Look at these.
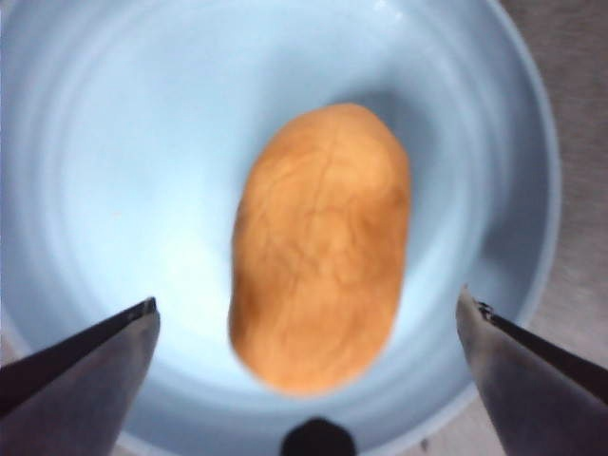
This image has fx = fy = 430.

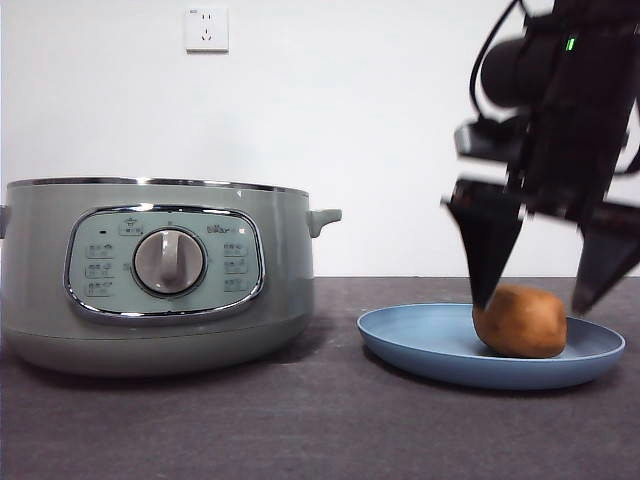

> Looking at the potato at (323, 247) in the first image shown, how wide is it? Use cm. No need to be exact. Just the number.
5
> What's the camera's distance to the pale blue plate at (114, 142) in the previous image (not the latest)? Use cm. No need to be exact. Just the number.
16
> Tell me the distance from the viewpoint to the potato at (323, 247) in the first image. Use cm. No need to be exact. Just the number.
11
